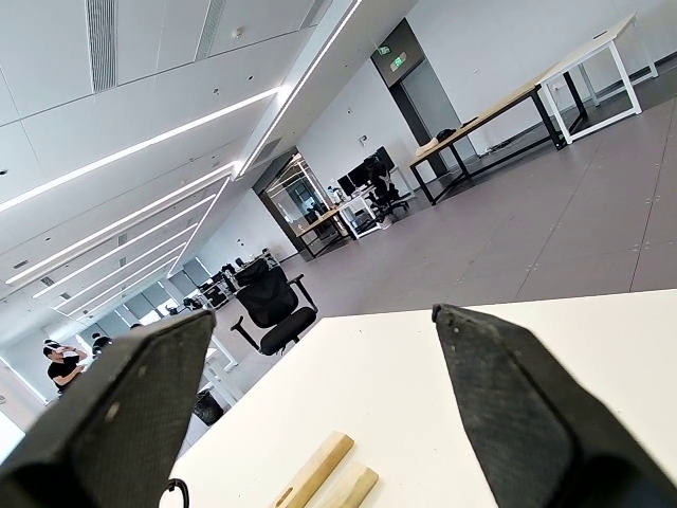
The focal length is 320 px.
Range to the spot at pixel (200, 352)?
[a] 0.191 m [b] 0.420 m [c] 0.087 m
c
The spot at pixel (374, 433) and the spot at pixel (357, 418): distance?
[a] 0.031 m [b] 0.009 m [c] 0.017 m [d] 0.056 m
d
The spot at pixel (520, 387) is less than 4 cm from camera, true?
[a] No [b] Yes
a
